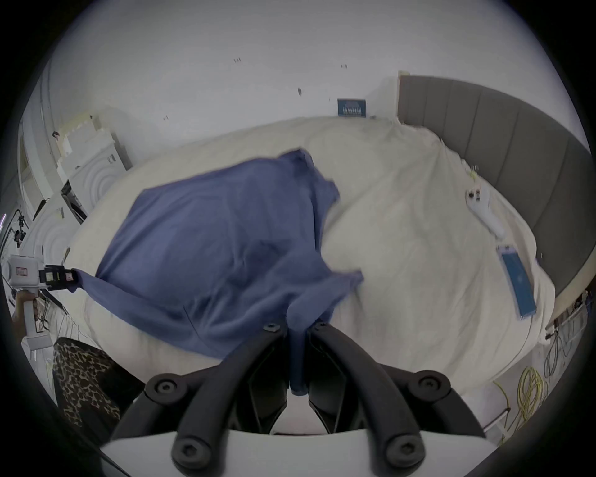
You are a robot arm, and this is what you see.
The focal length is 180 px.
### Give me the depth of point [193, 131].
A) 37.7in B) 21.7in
A

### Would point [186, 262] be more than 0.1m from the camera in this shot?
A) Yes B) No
A

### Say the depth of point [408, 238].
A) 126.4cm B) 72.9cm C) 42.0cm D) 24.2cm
D

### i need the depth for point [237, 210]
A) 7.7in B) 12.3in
B

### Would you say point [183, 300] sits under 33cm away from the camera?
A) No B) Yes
B

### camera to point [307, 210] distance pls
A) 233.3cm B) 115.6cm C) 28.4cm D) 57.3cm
C

